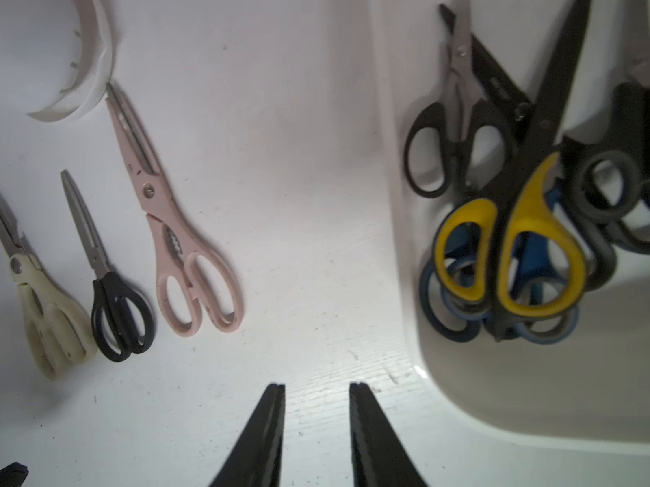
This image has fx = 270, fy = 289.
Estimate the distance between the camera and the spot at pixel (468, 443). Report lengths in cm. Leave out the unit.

19.7

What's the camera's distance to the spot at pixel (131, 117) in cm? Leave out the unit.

21.6

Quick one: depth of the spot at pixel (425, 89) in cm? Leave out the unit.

17.4

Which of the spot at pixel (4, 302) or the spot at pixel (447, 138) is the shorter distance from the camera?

spot at pixel (447, 138)

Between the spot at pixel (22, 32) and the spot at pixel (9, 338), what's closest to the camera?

spot at pixel (22, 32)

